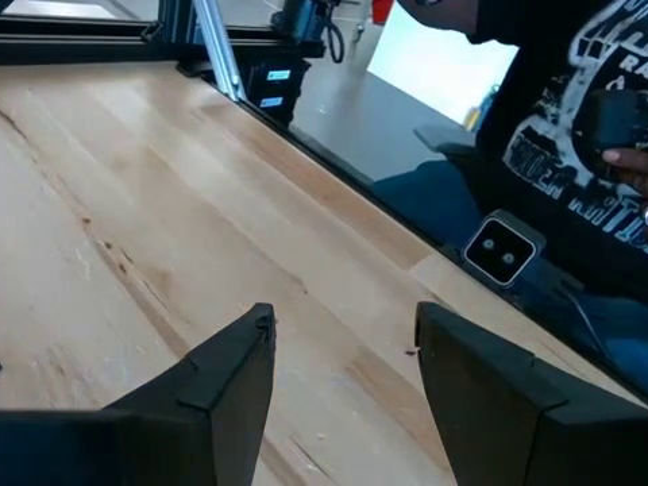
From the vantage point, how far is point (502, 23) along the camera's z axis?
63.1cm

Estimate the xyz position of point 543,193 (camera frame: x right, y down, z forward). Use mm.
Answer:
(317, -71, 639)

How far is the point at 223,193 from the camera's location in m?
0.348

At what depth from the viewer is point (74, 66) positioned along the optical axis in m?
0.434

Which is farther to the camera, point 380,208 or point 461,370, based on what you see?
point 380,208

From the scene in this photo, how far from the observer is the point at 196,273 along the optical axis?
27.4 cm

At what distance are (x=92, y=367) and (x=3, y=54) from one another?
0.347 meters

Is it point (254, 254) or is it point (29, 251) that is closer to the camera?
point (29, 251)

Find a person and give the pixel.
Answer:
(593,150)

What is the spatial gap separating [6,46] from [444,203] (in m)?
0.613

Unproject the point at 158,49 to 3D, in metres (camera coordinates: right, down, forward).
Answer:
(-0.192, -0.225, 0.502)

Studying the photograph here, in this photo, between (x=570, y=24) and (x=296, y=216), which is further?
(x=570, y=24)

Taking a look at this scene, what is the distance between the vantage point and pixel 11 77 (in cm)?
38.3

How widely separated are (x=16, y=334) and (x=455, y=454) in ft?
0.695

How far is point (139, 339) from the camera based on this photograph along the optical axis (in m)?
0.225

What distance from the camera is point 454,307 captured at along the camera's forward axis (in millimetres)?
331

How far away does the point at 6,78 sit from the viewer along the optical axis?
0.378 m

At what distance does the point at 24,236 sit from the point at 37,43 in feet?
0.858
